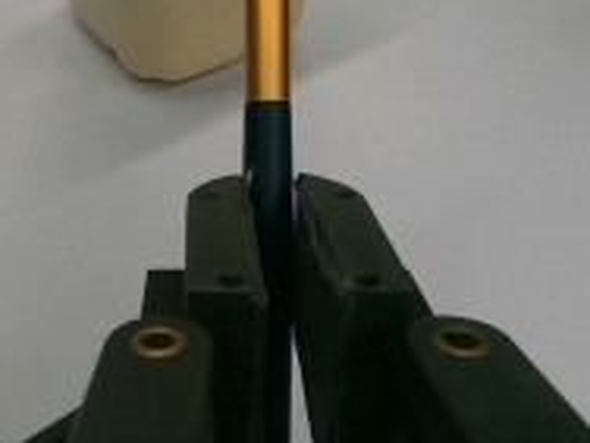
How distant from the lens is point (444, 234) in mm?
234

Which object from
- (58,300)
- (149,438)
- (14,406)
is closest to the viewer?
(149,438)

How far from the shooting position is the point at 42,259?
0.206 metres

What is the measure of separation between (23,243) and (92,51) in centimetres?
9.8

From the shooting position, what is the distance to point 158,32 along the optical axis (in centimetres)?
23.4

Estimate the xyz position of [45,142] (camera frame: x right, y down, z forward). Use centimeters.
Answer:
(-9.0, -2.8, 23.5)

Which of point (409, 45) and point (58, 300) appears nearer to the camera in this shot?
point (58, 300)

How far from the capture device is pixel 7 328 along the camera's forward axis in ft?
0.622

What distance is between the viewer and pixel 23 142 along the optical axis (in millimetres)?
234

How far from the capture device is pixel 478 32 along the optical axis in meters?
0.309

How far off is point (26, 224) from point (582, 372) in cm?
17.3

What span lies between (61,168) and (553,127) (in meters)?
0.186

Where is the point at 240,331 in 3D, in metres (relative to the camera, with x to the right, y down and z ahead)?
(-0.006, 0.012, 0.075)

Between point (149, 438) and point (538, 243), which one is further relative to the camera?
point (538, 243)

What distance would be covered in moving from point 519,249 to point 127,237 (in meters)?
0.128

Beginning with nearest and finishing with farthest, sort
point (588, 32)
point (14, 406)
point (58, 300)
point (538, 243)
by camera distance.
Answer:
point (14, 406) → point (58, 300) → point (538, 243) → point (588, 32)

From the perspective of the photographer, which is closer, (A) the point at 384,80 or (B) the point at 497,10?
(A) the point at 384,80

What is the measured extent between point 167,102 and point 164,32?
1.20 inches

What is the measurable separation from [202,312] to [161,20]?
0.586 feet

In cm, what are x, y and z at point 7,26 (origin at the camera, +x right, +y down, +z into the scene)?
(-12.2, -8.3, 27.3)

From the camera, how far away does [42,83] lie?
0.254 m

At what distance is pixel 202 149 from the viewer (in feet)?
0.800

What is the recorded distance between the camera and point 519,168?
0.258 meters
